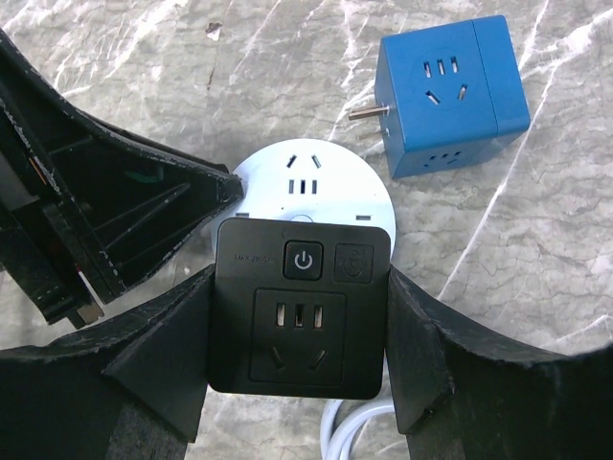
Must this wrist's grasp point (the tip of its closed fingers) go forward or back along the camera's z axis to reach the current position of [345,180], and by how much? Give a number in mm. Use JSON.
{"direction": "forward", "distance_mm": 55}

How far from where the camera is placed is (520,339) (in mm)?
213

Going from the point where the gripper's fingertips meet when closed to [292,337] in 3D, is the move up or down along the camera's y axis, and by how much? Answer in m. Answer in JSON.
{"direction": "down", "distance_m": 0.018}

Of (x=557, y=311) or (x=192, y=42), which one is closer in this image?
(x=557, y=311)

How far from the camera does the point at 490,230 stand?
222 millimetres

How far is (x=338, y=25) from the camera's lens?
0.25 metres

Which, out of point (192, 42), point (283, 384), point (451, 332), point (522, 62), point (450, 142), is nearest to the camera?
point (451, 332)

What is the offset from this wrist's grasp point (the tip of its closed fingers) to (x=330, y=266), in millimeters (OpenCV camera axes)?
(11, -5, -23)

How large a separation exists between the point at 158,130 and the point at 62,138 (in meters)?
0.13

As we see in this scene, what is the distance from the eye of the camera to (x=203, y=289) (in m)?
0.12

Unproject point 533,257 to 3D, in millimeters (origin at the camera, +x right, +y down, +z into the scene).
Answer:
(128, 17, 218)

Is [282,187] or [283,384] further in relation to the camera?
[282,187]

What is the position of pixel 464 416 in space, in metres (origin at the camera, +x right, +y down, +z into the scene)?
(0.025, 0.032, 0.063)

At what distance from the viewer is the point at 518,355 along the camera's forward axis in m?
0.07

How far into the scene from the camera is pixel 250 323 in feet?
0.41

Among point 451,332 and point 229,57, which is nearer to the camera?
point 451,332

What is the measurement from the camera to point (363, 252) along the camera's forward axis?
0.13 m

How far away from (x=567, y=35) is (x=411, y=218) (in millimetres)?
151

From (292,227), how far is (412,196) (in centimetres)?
12.2

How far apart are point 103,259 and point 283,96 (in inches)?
6.06

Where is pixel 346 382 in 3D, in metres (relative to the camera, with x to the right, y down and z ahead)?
(0.011, 0.050, 0.122)

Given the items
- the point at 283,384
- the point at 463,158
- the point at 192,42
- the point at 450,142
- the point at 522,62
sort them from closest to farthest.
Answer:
the point at 283,384 < the point at 450,142 < the point at 463,158 < the point at 522,62 < the point at 192,42

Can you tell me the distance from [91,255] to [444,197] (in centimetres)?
18.6

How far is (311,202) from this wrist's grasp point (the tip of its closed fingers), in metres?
0.06

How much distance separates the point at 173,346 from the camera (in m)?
0.10

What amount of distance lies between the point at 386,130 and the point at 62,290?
0.17 metres

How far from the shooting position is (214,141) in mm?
244
